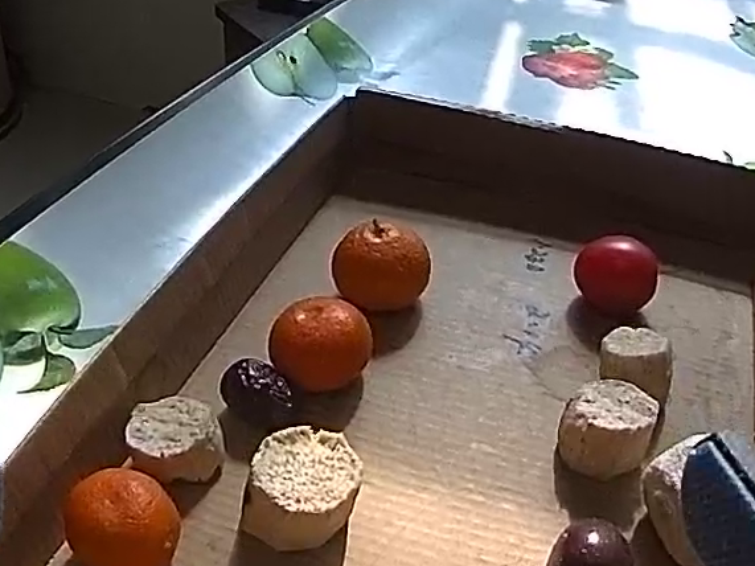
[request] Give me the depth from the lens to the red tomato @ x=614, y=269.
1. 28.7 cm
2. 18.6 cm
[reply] 1
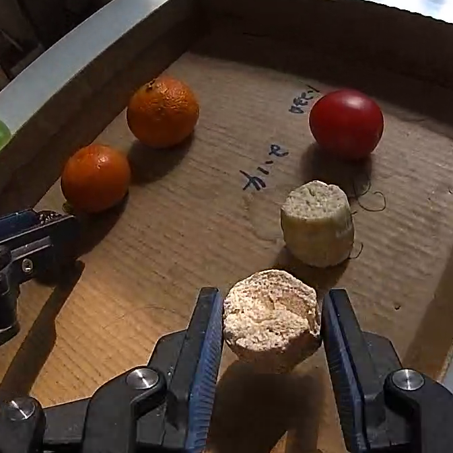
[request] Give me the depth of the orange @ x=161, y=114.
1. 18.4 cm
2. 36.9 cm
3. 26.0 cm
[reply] 1
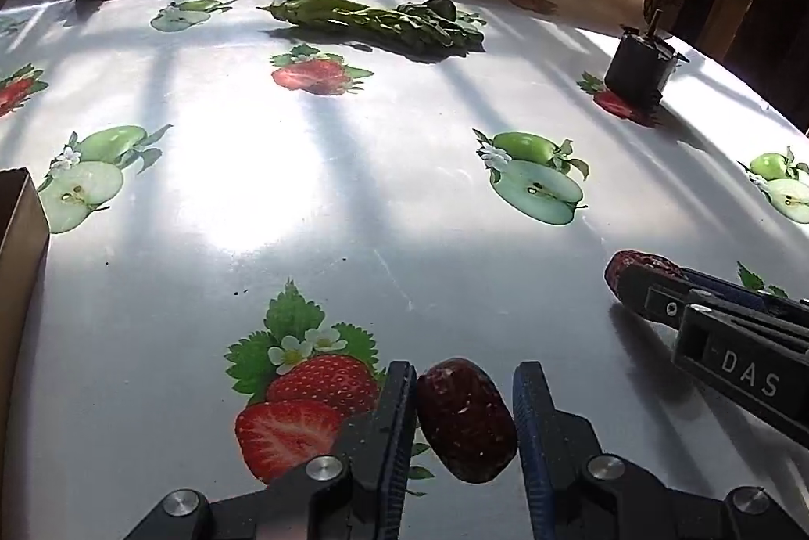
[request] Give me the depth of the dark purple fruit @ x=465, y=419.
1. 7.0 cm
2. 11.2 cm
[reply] 2
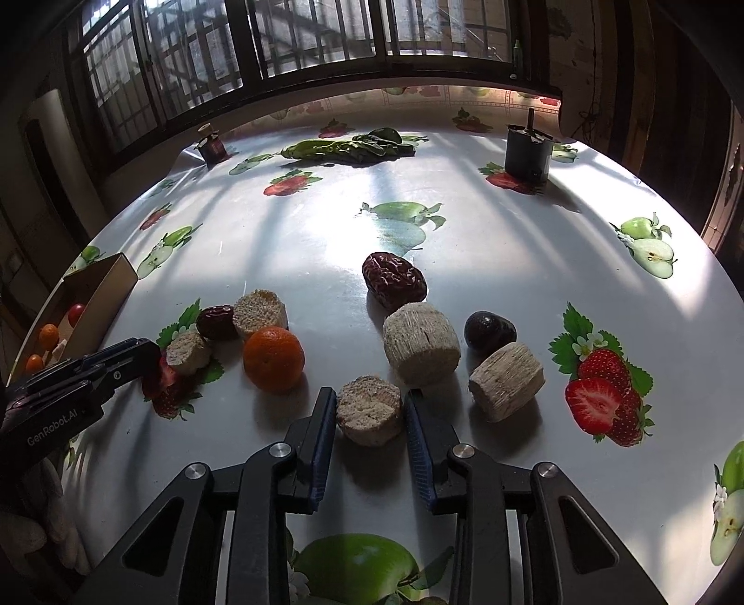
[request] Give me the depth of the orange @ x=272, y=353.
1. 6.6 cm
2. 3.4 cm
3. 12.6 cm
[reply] 3
